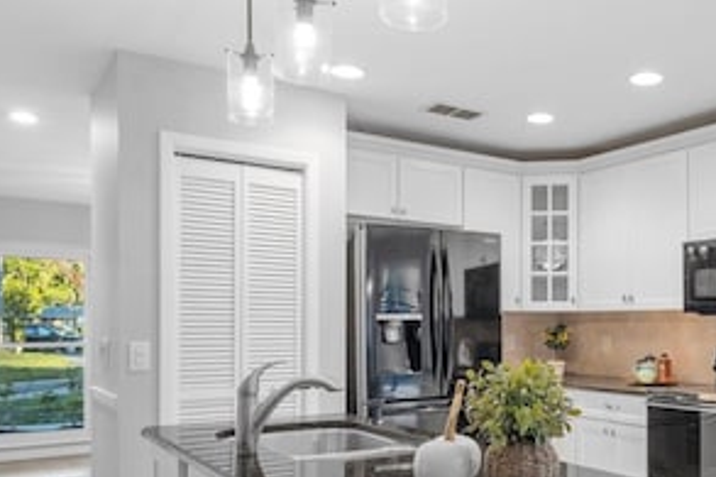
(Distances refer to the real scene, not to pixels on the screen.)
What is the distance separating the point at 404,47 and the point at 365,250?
3.63ft

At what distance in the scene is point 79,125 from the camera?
207 inches

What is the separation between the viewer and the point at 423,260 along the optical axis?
442 centimetres

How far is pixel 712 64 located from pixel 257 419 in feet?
8.39

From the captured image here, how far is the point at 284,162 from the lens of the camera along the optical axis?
4.01m

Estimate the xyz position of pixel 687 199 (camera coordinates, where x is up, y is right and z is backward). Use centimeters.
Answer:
(23, 180, -418)

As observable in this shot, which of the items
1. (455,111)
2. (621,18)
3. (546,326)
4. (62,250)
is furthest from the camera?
(62,250)

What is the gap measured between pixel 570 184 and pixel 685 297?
3.94 feet

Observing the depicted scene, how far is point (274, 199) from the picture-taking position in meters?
3.99

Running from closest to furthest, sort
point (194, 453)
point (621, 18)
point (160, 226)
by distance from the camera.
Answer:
point (194, 453) < point (621, 18) < point (160, 226)

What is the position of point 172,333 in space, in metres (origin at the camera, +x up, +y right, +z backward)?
(-0.43, -0.78, -3.68)

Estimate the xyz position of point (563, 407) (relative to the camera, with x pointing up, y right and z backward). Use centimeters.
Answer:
(-33, 40, -152)

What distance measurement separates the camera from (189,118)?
384 centimetres

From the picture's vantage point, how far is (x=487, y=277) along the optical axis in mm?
4722

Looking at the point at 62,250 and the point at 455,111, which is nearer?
the point at 455,111

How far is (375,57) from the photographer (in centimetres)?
363

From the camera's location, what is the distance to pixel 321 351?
3.98 m

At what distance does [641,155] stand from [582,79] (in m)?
1.02

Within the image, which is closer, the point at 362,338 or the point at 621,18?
the point at 621,18

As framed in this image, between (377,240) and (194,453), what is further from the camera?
(377,240)

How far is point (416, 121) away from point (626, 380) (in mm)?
2036

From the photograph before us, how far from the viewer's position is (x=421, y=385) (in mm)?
4248

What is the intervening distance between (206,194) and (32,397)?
5.18 metres
